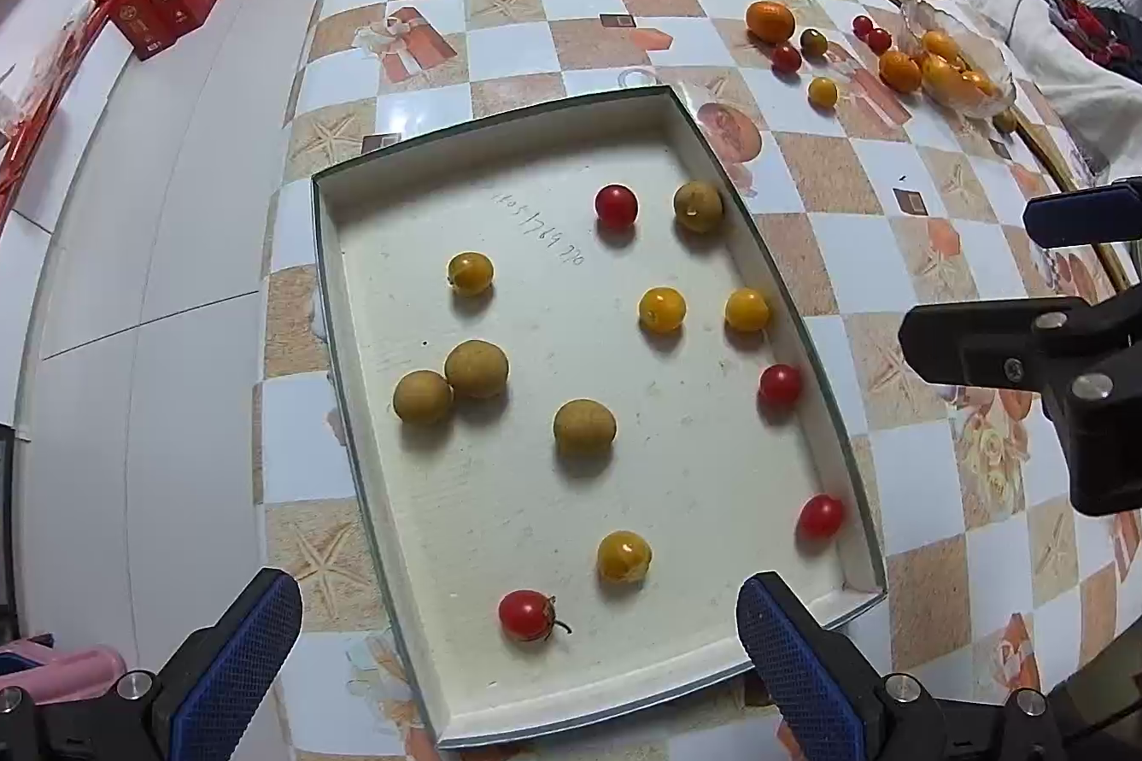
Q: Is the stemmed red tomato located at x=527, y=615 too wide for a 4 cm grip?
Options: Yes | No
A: No
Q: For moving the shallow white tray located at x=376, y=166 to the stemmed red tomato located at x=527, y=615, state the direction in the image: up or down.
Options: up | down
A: down
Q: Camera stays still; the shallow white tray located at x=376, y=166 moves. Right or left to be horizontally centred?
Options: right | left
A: right
